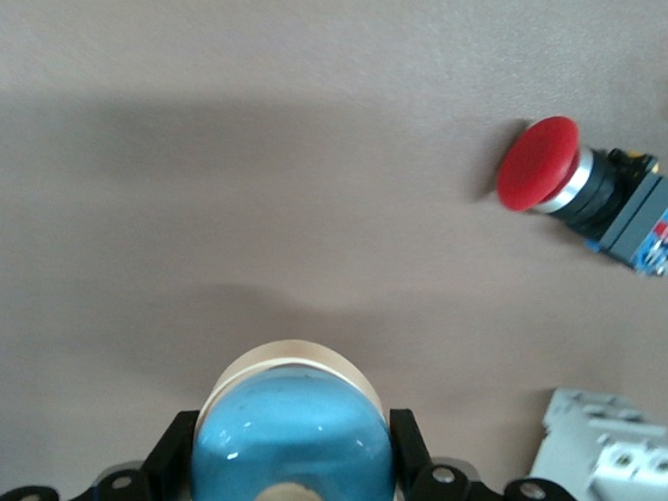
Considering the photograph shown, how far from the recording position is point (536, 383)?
0.23 metres

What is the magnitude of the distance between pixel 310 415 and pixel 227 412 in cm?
2.3

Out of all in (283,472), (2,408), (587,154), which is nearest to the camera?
(283,472)

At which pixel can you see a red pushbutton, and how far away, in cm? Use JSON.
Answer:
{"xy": [592, 193], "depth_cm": 17.0}

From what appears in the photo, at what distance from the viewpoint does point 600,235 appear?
17.9 centimetres

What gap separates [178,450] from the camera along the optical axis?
127 millimetres

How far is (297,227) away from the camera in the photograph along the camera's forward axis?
20.2cm

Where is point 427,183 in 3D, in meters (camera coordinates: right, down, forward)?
(0.040, -0.029, 0.198)

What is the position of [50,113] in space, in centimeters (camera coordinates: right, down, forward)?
(-11.5, -5.6, 18.5)

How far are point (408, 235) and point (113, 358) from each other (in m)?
0.15

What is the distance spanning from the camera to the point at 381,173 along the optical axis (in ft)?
0.64

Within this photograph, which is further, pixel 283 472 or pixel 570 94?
pixel 570 94

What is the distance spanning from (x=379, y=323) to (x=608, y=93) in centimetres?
13.6

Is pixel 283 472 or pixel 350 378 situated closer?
pixel 283 472

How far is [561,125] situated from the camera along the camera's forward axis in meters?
0.17

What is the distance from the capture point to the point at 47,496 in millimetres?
102

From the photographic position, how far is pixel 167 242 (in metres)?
0.20

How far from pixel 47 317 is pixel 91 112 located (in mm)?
99
